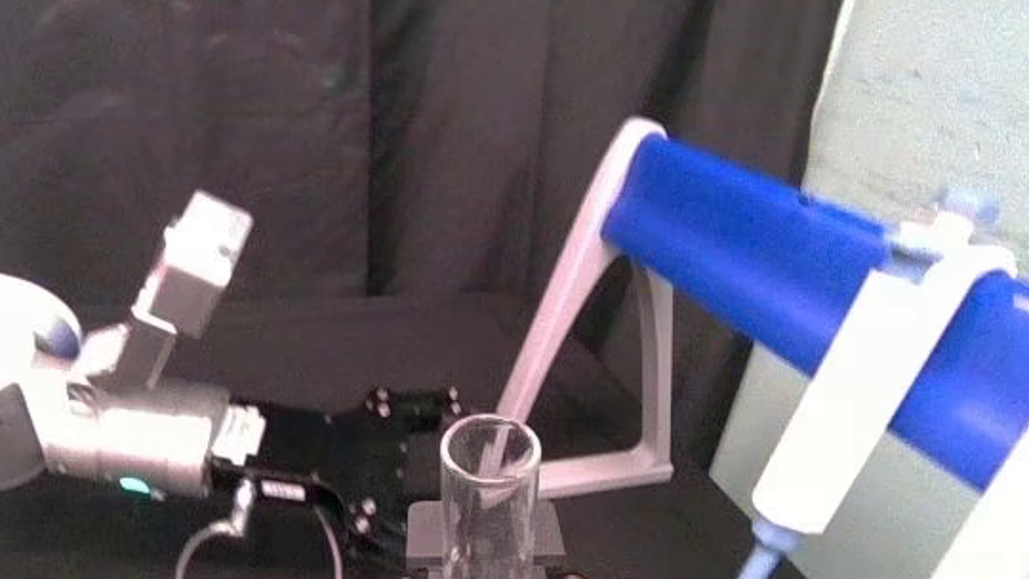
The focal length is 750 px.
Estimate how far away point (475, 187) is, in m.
0.846
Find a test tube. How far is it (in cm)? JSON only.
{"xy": [488, 450], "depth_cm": 14.0}
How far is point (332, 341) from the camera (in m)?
0.760
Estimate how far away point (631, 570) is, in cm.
50.3
